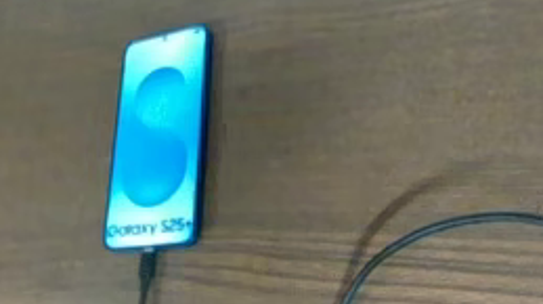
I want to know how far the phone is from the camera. In camera coordinates, the phone has a depth of 0.493 m.
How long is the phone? The estimated length of the phone is 0.156 m.
